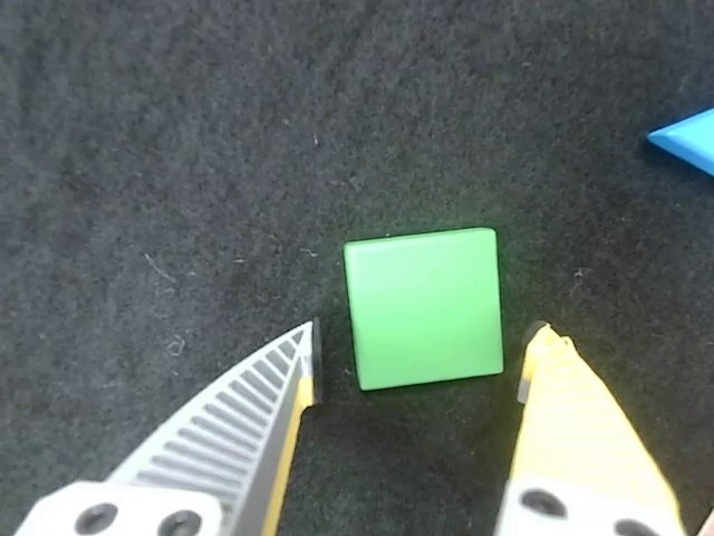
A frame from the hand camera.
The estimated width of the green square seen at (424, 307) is 38 millimetres.
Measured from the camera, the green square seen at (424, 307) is 127 millimetres away.
